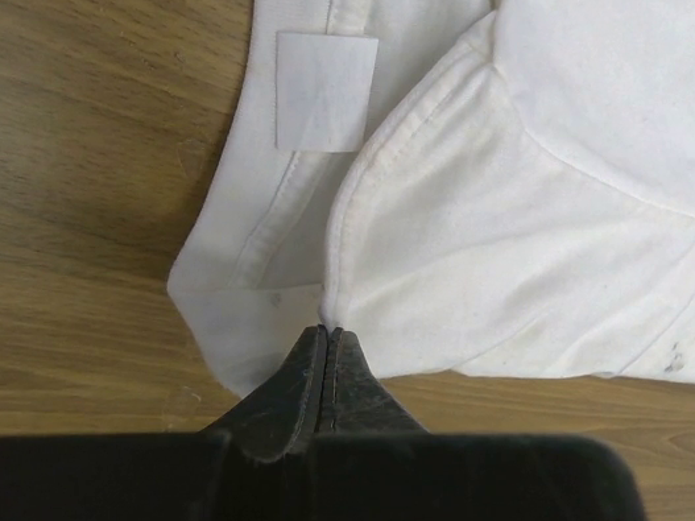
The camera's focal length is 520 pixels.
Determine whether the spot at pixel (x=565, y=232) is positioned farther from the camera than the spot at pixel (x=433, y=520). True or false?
True
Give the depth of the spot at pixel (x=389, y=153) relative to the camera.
Seen from the camera, the spot at pixel (x=389, y=153) lies at a depth of 15.5 cm.
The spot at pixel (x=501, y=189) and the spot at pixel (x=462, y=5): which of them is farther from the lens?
Between the spot at pixel (x=501, y=189) and the spot at pixel (x=462, y=5), the more distant from the lens is the spot at pixel (x=501, y=189).
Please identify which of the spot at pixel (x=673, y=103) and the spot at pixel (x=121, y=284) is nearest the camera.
In the depth comparison of the spot at pixel (x=673, y=103) and the spot at pixel (x=121, y=284), the closer one is the spot at pixel (x=121, y=284).
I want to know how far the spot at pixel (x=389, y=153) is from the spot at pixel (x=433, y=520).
Measured in 3D, the distance from the spot at pixel (x=389, y=153) to the spot at pixel (x=433, y=520) is 13.4 cm.
